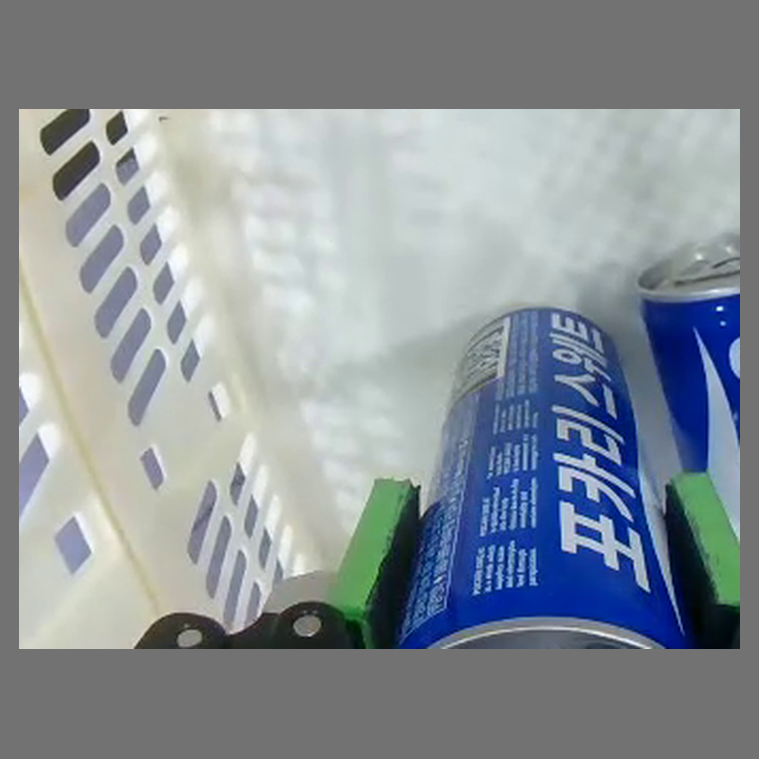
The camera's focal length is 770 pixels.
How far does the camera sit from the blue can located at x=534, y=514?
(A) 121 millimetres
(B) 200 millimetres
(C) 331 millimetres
A
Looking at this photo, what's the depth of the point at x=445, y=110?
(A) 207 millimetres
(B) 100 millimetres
A
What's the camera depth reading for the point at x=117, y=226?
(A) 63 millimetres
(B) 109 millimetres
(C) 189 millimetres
C
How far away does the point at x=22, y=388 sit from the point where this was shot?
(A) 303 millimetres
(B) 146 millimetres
B
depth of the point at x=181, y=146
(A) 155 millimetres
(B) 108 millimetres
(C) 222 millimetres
C
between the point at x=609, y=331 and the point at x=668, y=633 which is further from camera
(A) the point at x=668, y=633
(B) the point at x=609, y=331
B
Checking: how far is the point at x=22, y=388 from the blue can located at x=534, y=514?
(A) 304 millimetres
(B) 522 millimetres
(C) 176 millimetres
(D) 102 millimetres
D
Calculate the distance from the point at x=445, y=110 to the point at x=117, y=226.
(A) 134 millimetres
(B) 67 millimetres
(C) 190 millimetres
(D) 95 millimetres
D
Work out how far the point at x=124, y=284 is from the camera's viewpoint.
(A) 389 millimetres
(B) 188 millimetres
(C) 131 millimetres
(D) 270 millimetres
B
